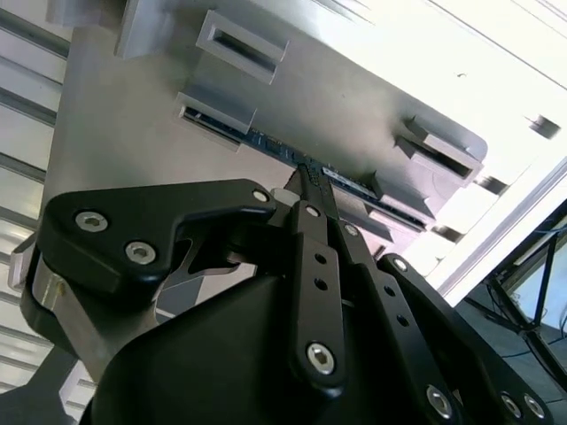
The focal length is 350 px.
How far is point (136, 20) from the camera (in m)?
0.132
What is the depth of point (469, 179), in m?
0.172
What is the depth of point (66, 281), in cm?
7.4
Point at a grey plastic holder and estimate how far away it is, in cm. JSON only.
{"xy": [235, 44], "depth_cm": 15.0}
